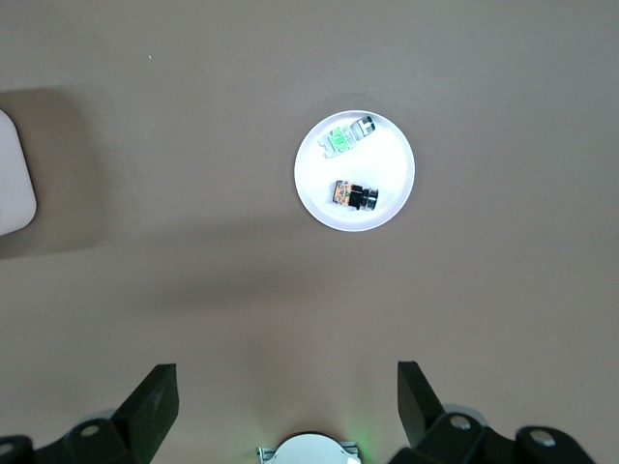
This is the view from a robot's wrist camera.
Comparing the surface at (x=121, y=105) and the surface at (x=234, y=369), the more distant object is the surface at (x=234, y=369).
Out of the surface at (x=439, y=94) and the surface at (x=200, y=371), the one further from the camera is the surface at (x=200, y=371).
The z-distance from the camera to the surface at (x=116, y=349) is 663 millimeters.
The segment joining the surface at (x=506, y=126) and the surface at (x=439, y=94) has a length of 116 millimeters.
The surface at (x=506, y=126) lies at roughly 573 millimeters from the camera.
